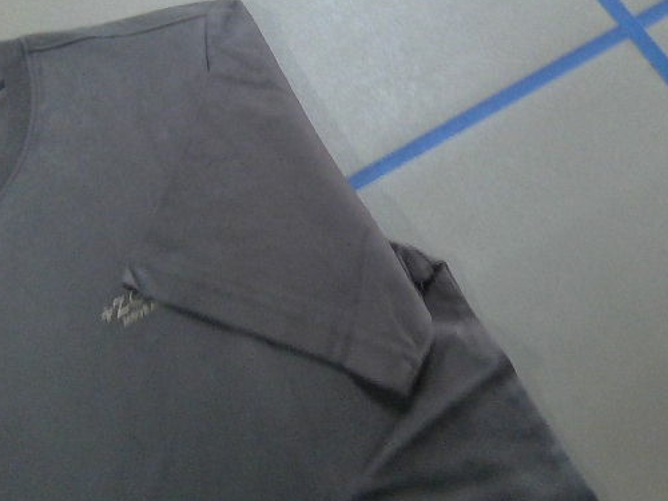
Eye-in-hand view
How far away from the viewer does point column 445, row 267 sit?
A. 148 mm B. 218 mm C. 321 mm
C
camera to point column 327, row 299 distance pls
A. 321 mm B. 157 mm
A
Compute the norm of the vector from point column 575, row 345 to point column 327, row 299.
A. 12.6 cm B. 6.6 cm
A
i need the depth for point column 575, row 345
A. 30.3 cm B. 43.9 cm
A
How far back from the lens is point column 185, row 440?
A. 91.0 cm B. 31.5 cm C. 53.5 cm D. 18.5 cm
B
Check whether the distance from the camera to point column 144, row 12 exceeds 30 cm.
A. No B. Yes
B
